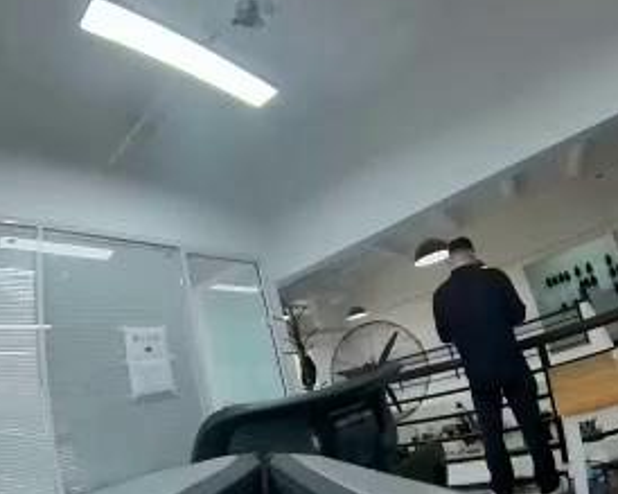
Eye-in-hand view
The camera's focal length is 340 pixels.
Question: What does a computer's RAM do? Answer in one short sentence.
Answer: It temporarily holds the data and programs the computer is currently using.

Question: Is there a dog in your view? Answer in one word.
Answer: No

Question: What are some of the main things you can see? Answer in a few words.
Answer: Person, chair, railing, ceiling light, large clock, plant

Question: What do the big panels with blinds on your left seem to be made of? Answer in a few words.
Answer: Glass

Question: the spot at pixel (93, 434) vs the person near (481, 357), which is further away
Answer: the person near (481, 357)

